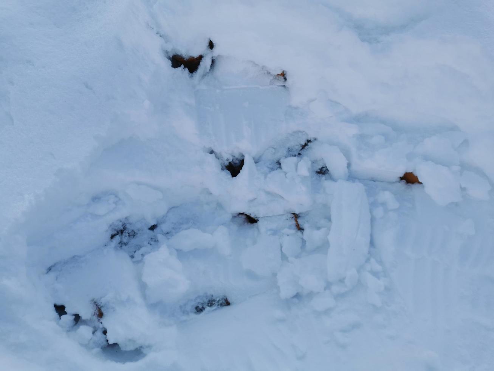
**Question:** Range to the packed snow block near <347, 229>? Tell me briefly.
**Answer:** Roughly 4.2 ft.

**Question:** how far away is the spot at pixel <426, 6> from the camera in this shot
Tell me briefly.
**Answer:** Somewhere near 4.2 ft.

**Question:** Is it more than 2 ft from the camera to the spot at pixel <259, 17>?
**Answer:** yes

